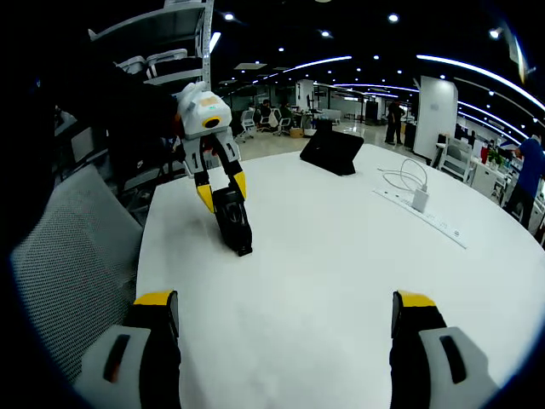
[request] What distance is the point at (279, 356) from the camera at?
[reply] About 14.6 centimeters from the camera.
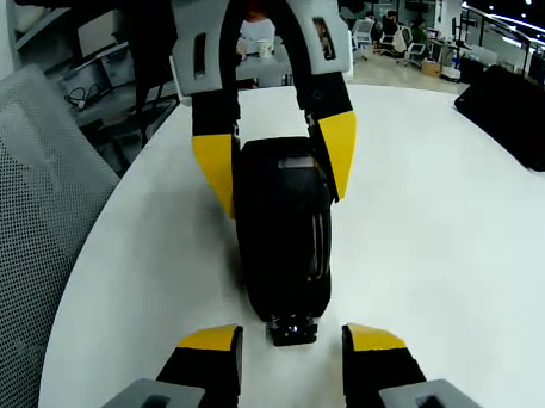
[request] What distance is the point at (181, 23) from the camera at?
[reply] About 10.2 centimeters from the camera.
